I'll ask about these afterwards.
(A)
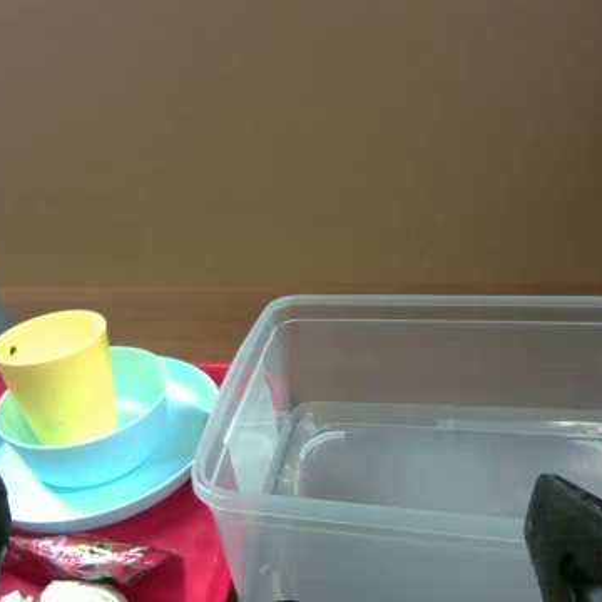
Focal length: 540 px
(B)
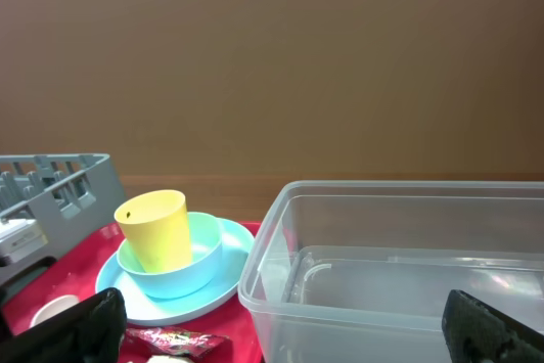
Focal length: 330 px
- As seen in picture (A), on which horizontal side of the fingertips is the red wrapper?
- left
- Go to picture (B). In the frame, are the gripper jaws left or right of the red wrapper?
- right
